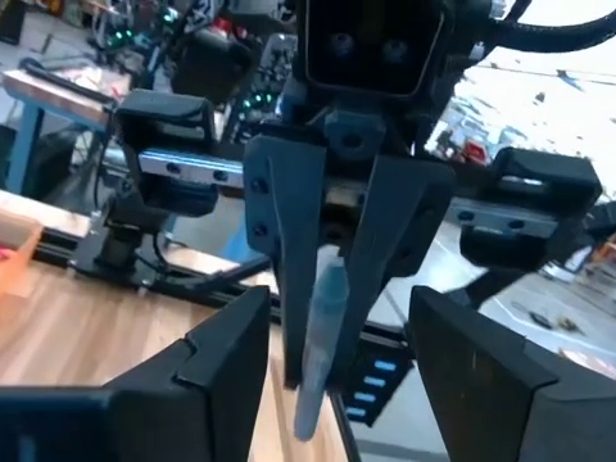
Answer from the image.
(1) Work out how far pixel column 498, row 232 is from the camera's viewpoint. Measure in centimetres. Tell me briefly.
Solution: Maybe 18.1 cm.
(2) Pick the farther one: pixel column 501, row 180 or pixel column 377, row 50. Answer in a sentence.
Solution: Pixel column 501, row 180, it's more distant.
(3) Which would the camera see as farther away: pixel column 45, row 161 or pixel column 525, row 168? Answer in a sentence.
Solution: Pixel column 45, row 161 is the more distant one.
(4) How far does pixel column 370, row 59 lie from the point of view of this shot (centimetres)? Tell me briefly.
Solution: 14.1 cm, roughly.
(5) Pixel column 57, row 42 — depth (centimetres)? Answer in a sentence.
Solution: I'd estimate 504.8 cm.
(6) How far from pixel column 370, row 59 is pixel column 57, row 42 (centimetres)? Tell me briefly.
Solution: Roughly 621.1 cm in a straight line.
